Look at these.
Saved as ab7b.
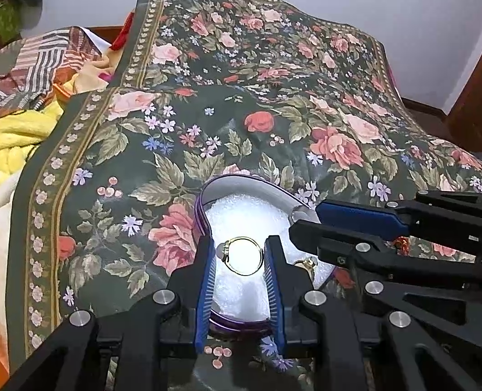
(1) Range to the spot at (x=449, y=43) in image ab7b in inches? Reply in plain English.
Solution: I'd estimate 53.4 inches.
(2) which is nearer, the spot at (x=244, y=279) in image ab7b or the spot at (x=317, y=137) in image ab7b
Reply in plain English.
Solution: The spot at (x=244, y=279) in image ab7b is nearer.
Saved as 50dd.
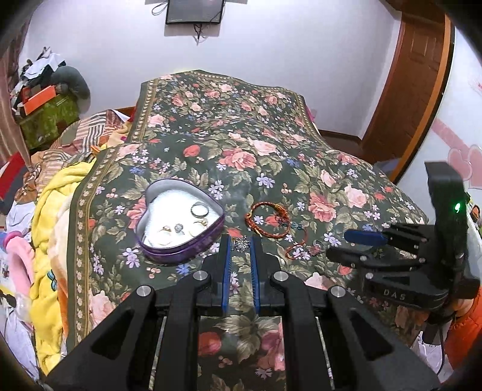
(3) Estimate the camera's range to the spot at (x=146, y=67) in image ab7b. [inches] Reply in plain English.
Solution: Somewhere near 15.8 inches.
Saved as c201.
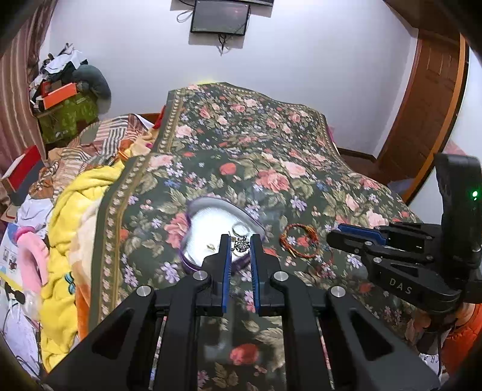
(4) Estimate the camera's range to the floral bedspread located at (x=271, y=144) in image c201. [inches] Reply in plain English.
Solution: Its depth is about 18.3 inches.
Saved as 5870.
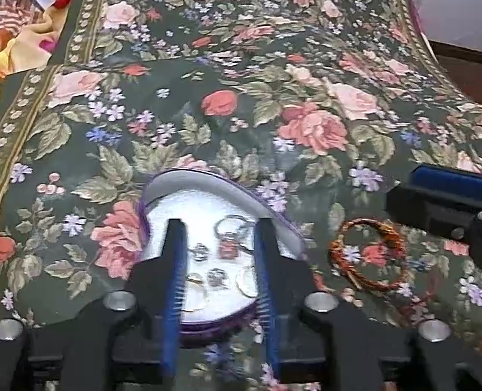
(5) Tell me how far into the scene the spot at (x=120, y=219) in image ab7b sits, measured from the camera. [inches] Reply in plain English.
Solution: It's roughly 6.8 inches from the lens.
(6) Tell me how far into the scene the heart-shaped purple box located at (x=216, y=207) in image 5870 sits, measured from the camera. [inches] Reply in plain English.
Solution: 9.0 inches or so.
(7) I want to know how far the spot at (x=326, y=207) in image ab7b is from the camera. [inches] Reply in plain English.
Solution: That's 6.3 inches.
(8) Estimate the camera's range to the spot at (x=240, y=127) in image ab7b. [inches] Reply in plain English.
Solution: Around 9.7 inches.
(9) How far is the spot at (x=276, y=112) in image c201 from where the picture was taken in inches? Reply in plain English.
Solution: I'd estimate 27.9 inches.
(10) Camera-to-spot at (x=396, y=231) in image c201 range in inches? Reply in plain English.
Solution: I'd estimate 4.8 inches.
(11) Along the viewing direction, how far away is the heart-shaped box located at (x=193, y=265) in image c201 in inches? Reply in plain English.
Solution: 6.6 inches, roughly.
